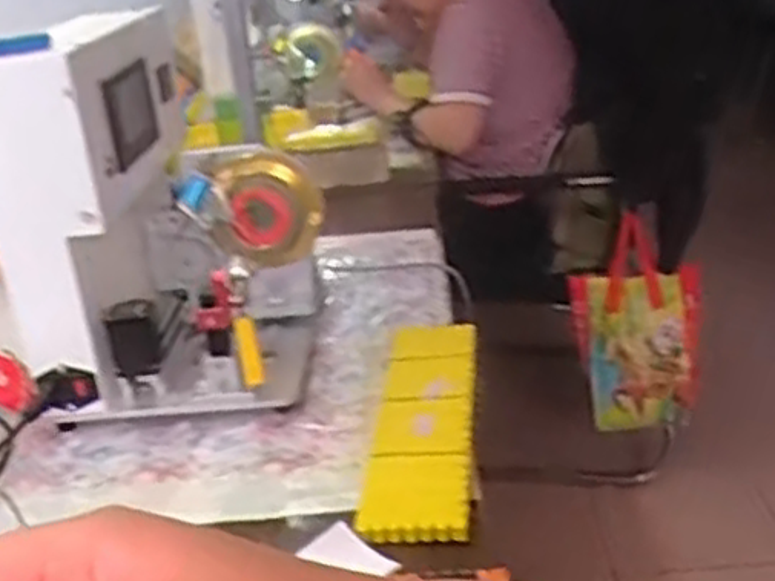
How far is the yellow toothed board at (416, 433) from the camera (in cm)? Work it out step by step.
Endpoints: (416, 326), (415, 544)
Actual size ≈ 19.1 cm
Size in the image = sqrt((416 - 415)^2 + (544 - 326)^2) = 218 px
Focal length ≈ 980 px
Distance = focal length * actual size / size in the image = 980 * 19.1 / 218 = 85.9 cm
